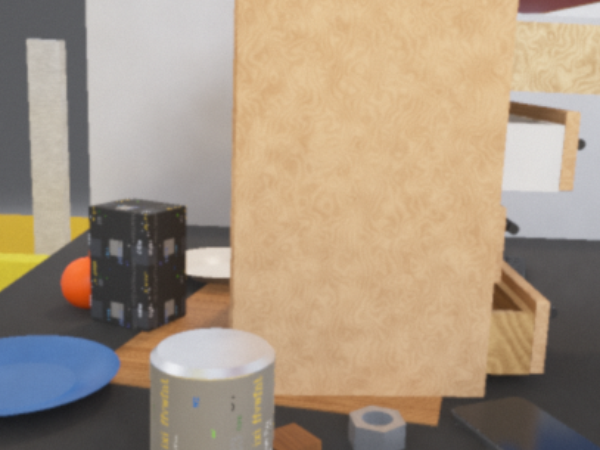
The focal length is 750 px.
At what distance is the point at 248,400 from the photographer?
0.43 m

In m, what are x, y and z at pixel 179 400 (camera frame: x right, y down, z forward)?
(-0.067, 0.098, 0.424)

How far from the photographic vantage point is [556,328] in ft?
2.73

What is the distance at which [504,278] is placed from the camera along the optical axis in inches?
29.37

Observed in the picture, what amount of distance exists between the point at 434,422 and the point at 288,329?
0.14m

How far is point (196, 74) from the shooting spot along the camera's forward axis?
1.25 m

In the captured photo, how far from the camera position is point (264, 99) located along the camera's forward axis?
0.59m

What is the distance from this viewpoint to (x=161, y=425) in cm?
43.6

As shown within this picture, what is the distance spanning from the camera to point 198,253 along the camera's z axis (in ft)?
3.45

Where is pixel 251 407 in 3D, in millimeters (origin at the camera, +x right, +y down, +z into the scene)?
(-28, 105, 432)

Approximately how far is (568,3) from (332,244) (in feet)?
1.12

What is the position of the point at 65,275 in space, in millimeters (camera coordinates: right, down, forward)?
(-257, 55, 839)

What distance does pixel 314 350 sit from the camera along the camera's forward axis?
0.63 m

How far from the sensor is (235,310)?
24.64 inches

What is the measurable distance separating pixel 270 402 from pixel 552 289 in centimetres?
64.0
